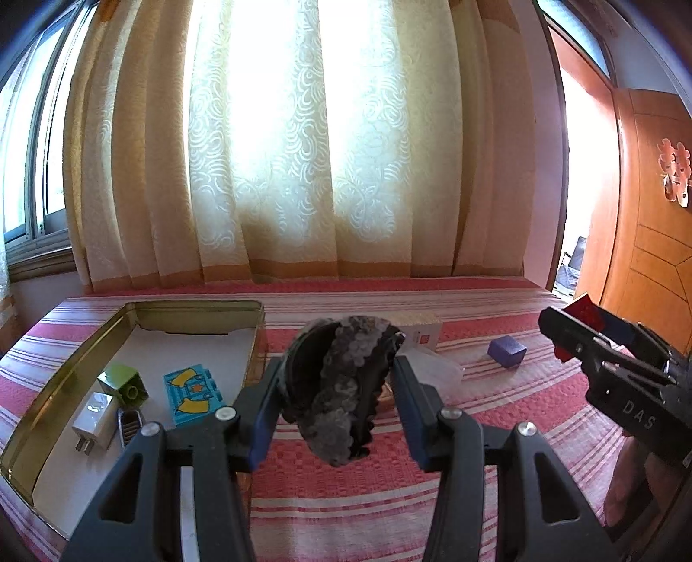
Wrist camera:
How far away does the spot at (533, 408) sit from the point where this was shot? Measure in centimeters. Answer: It's roughly 19.9cm from the lens.
Calculate the distance from the green block at (123, 382) to the turquoise printed brick at (194, 394). Measure in centimeters. Answer: My estimate is 7.7cm.
Work out which of the turquoise printed brick at (194, 394) and the spot at (237, 230) is closer to the camera. Answer: The turquoise printed brick at (194, 394) is closest.
What depth would a depth sensor at the camera report for the white box at (421, 330)? Measure in centimeters. Answer: It's about 28.4cm away.
Which has more distance from the camera: the red striped cloth at (346, 496) or the dark grey scalloped shell at (341, 389)? Answer: The farther one is the red striped cloth.
Looking at this photo, is the green block at (123, 382) or the blue cube at (507, 351) farther from where the picture was taken? Answer: The blue cube is farther.
Which of the spot at (153, 236) and the spot at (176, 464) is at the greater distance from the camera? Answer: The spot at (153, 236), I'd say.
Which has more distance from the camera: the spot at (474, 103) or the spot at (187, 343)? Answer: The spot at (474, 103) is further.
